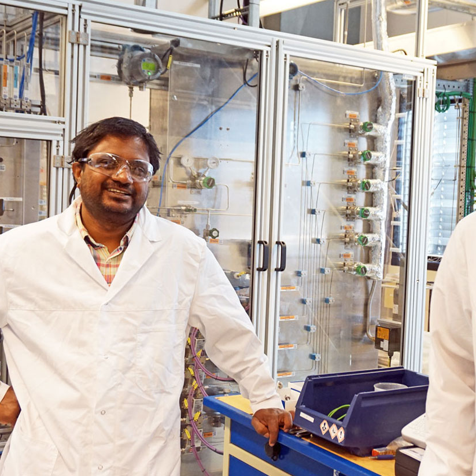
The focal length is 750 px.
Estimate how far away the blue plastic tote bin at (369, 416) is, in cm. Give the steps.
Opposite edges: (293, 419), (425, 405)
Actual span ≈ 34.9 cm
Span in pixels = √((425 − 293)² + (419 − 405)²) = 133 px
Depth = focal length × actual span / span in pixels = 750 × 34.9 / 133 = 196.8 cm
